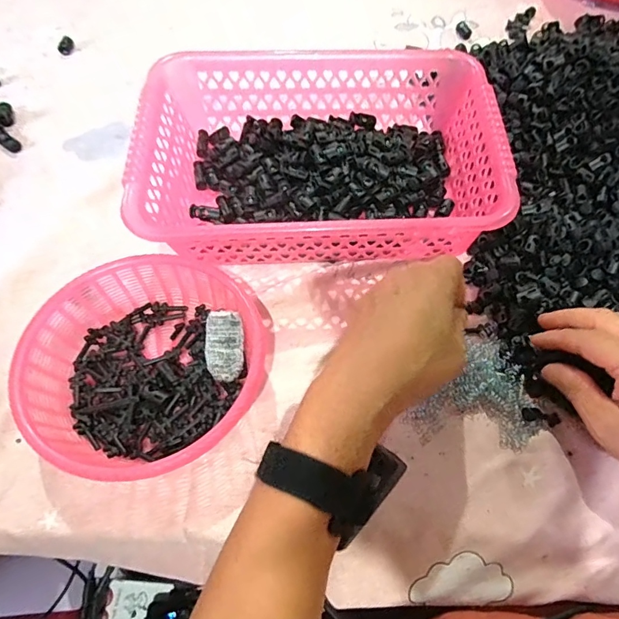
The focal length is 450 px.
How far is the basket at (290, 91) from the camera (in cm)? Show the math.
Edges: (123, 172), (514, 167)
True size ≈ 35.8 cm
Apparent size = sqrt((514 - 123)^2 + (172 - 167)^2) = 391 px
Distance = focal length * true size / apparent size = 450 * 35.8 / 391 = 41.2 cm
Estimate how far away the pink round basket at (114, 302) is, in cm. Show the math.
Edges: (10, 368), (269, 368)
True size ≈ 19.4 cm
Apparent size = 269 - 10 = 259 px
Distance = focal length * true size / apparent size = 450 * 19.4 / 259 = 33.7 cm
